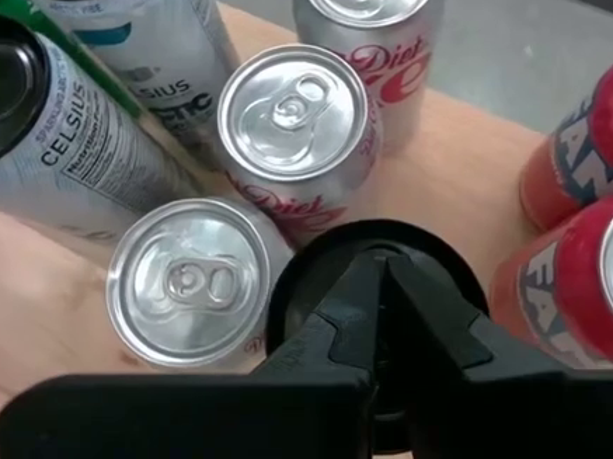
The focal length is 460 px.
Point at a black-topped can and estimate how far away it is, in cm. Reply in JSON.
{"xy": [23, 142], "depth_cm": 12.7}
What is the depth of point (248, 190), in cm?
16.7
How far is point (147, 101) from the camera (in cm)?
19.8
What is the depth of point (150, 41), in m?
0.163
